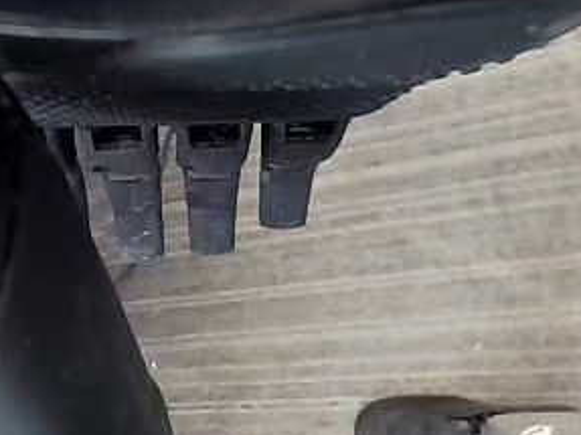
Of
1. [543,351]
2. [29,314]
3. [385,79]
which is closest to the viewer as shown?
[29,314]

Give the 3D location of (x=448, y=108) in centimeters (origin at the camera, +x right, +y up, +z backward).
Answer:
(14.7, 10.5, -61.3)

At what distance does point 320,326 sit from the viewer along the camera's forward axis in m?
0.612

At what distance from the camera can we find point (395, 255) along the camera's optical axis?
60.4 cm

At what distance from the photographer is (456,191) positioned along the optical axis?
0.599 metres

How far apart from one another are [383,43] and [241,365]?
58.6 cm

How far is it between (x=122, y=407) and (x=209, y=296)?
58.5 cm

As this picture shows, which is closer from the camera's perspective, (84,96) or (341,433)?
(84,96)

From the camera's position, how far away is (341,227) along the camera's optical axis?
0.619 m

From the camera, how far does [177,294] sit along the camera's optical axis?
2.144ft

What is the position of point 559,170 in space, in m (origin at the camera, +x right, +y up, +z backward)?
(0.232, 0.042, -0.583)

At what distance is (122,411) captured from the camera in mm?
67

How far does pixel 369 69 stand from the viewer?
7.3cm

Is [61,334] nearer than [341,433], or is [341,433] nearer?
[61,334]

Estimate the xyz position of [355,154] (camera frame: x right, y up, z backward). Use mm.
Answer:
(62, 63, -627)

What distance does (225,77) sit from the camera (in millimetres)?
70

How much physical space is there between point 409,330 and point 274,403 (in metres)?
0.149

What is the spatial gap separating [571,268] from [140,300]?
416 mm

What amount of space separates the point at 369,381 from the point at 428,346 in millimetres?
62

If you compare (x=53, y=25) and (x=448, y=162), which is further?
(x=448, y=162)

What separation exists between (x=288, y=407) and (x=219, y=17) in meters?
0.588

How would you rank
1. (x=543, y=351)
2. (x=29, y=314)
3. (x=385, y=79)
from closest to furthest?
(x=29, y=314) < (x=385, y=79) < (x=543, y=351)

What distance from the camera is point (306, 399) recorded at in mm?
607
